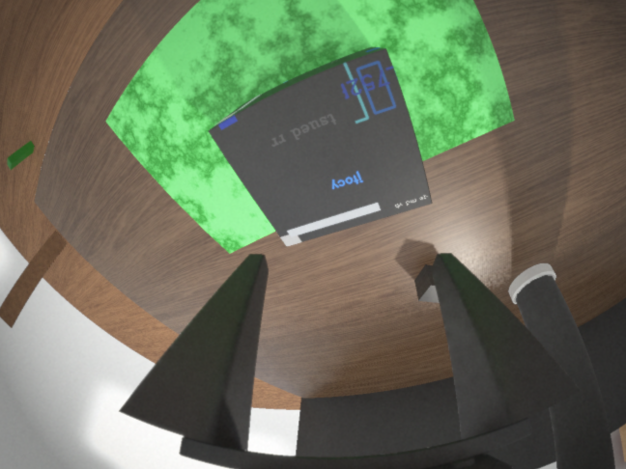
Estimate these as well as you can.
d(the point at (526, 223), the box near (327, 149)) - 286 mm
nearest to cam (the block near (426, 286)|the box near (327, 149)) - The box
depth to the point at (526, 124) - 177 mm
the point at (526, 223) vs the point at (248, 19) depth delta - 101 mm
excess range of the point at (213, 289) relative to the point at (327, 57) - 229 mm
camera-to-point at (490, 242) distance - 281 mm
